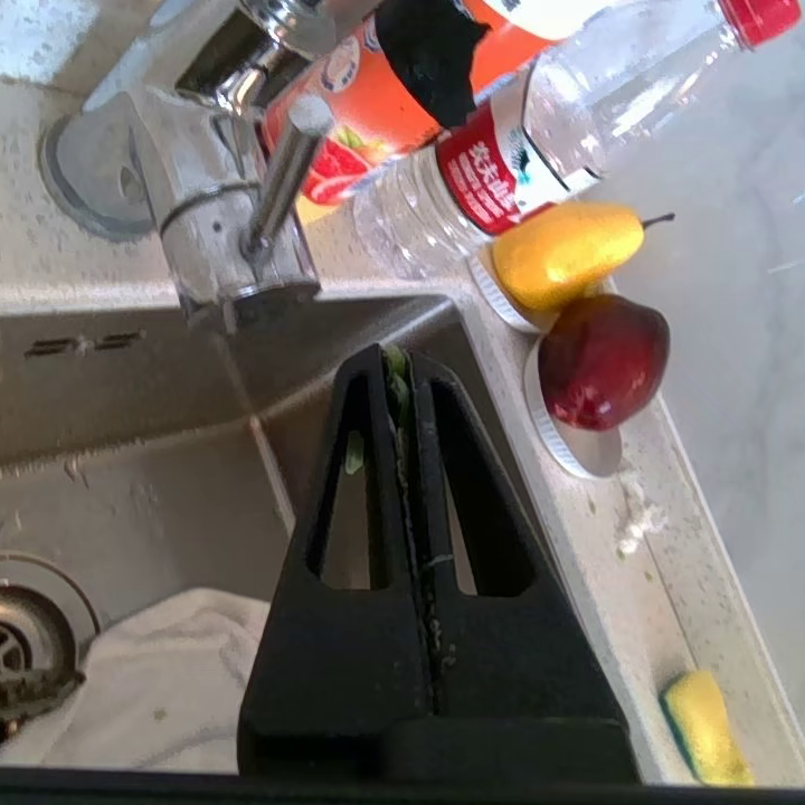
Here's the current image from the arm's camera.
Tell me the width of the red apple seen at 606,342 in the real world. I need it in m. -> 0.078 metres
How far does the camera sit from the yellow pear seen at 576,242? I need it in m. -> 0.463 metres
How far is the white cloth seen at 149,713 to the red apple seen at 606,342? I need it in m. -> 0.374 metres
From the camera, how far is the tap? I need it in m. -> 0.234 metres
what is distance between the tap seen at 159,169 and the yellow pear seen at 576,242
I need it in m. -> 0.316 metres
